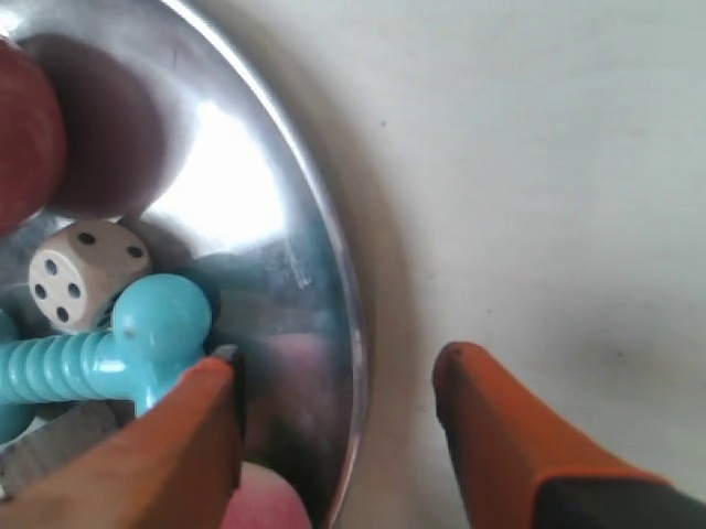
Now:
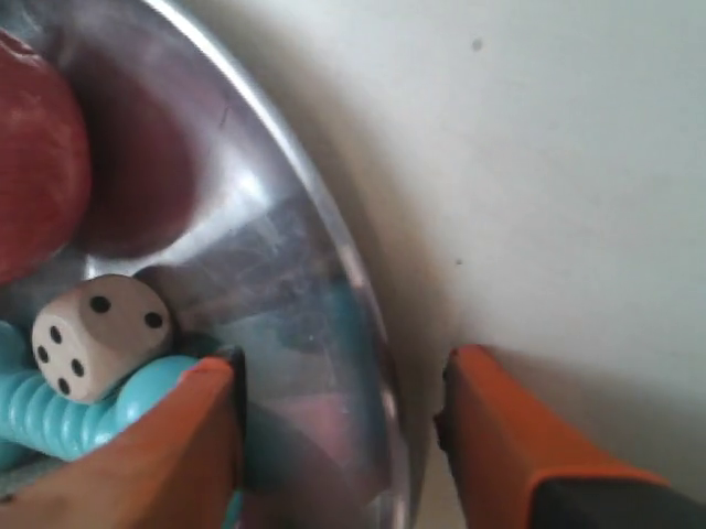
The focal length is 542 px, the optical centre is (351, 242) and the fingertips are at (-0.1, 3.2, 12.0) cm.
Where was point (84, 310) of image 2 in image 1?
[74, 242]
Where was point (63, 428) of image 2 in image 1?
[63, 368]
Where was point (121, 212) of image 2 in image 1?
[93, 172]
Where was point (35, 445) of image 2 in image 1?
[38, 394]
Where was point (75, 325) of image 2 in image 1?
[68, 254]
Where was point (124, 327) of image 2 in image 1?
[110, 257]
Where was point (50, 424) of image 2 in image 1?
[50, 368]
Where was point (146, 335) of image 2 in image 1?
[130, 262]
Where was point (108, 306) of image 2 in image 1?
[94, 240]
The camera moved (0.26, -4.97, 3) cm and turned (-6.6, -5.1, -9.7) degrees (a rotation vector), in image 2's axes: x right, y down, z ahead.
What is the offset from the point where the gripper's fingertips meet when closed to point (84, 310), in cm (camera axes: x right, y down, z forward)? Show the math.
Same point in image 1: (74, 242)
Lens distortion: small
Corrected for the turn = (74, 242) rotated by (6.6, 5.1, 9.7) degrees = (138, 139)
Disparity in y = 139 - 310 = -171 px
Pixels from centre = 139 - 242 = -103 px
Depth = (focal length * move down - pixels from centre * move ahead) / disparity = (542 * (-4.97) - (-103) * 3) / (-171) = (-2693.74 - (-309)) / (-171) = -2384.74 / (-171) = 13.9 cm
Right of the camera = (x - centre x) * depth / focal length = (84 - 351) * 13.9 / 542 = -6.8 cm
Down from the camera = (y - centre y) * depth / focal length = (310 - 242) * 13.9 / 542 = 1.7 cm
From the fingertips = (right, down, depth) - fingertips = (-6.8, 1.7, 13.9) - (-0.1, 3.2, 12.0) = (-6.7, -1.5, 1.9) cm
Between the fingers? no
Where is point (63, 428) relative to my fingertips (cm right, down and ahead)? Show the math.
Same point in image 1: (63, 368)
Lens distortion: small
Corrected for the turn = (63, 368) rotated by (6.6, 5.1, 9.7) degrees = (115, 257)
Disparity in y = 257 - 428 = -171 px
Pixels from centre = 257 - 242 = 15 px
Depth = (focal length * move down - pixels from centre * move ahead) / disparity = (542 * (-4.97) - 15 * 3) / (-171) = (-2693.74 - 45) / (-171) = -2738.74 / (-171) = 16.0 cm
Right of the camera = (x - centre x) * depth / focal length = (63 - 351) * 16.0 / 542 = -8.5 cm
Down from the camera = (y - centre y) * depth / focal length = (428 - 242) * 16.0 / 542 = 5.5 cm
From the fingertips = (right, down, depth) - fingertips = (-8.5, 5.5, 16.0) - (-0.1, 3.2, 12.0) = (-8.4, 2.3, 4.0) cm
Between the fingers? no
